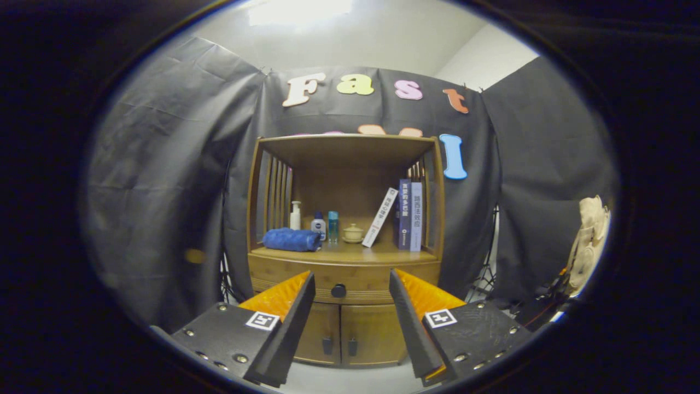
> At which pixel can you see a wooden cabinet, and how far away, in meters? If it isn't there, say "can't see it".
column 344, row 306, 0.404 meters
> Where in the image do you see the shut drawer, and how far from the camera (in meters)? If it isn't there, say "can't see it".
column 361, row 278, 0.413 meters
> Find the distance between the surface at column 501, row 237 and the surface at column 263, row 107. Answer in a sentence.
The straight-line distance between the surface at column 501, row 237 and the surface at column 263, row 107 is 1.734 meters.
